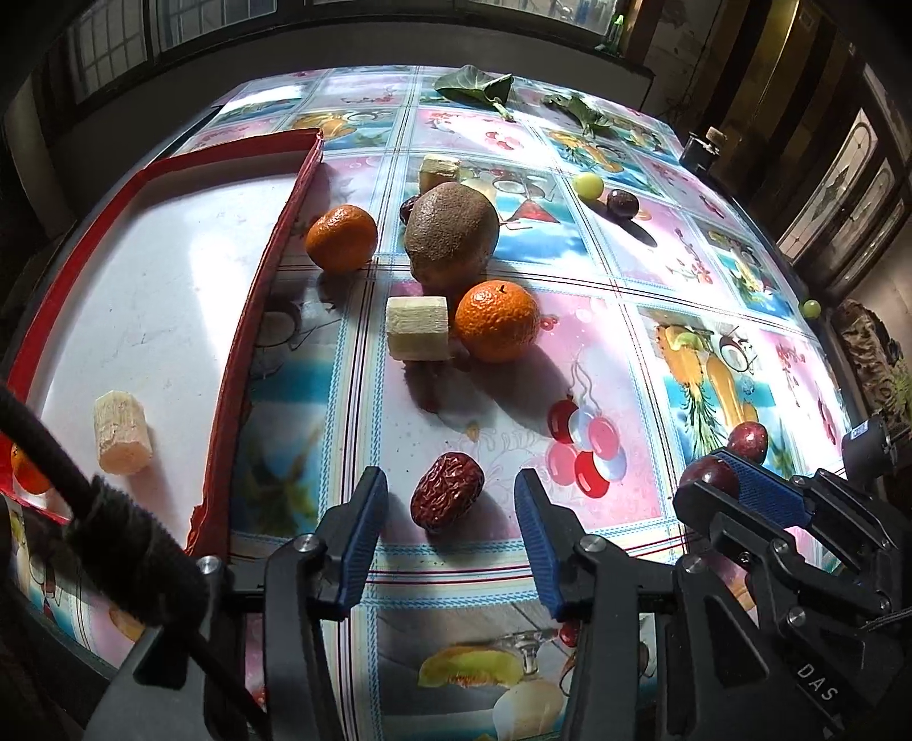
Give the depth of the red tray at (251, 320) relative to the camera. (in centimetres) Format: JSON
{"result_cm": 12.3}
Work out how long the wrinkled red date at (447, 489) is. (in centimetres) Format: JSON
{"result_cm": 2.9}
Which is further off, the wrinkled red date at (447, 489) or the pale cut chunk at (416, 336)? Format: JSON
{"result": "pale cut chunk"}
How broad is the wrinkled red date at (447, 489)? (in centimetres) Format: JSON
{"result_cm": 1.8}
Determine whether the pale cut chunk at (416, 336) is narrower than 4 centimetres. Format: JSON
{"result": true}
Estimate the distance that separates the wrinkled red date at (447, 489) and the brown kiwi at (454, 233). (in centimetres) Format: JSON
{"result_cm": 10.6}
